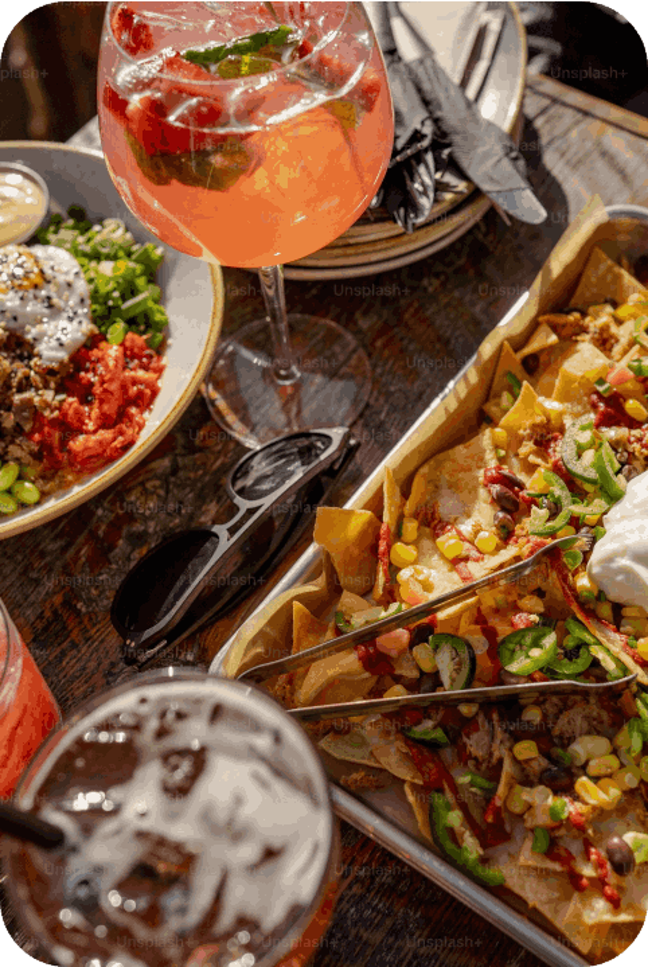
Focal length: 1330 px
Am I right that the spot at [101, 728] is closer to the camera than the tortilla chip @ [391, 523], or not?
(A) Yes (B) No
-> (A)
what is distance of the spot at [424, 585] to the camera
(A) 112 centimeters (B) 56 centimeters
-> (B)
Tell me the distance from the camera to the mint leaf garnish @ [239, 46].
(A) 52 centimeters (B) 92 centimeters (C) 30 centimeters (D) 162 centimeters
-> (A)
